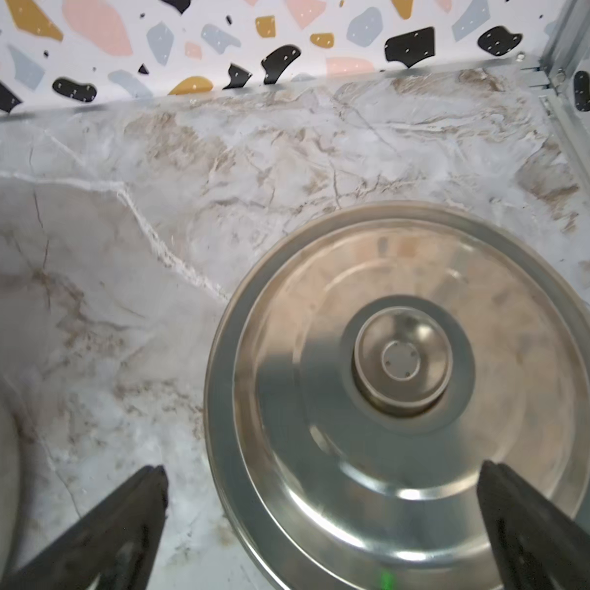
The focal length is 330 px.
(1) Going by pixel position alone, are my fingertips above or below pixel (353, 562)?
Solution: above
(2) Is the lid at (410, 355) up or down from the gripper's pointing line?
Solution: down
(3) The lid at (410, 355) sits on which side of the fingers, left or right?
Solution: right
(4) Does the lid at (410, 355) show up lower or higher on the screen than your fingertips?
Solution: higher
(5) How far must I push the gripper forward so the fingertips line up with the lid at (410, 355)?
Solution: 0.112 metres
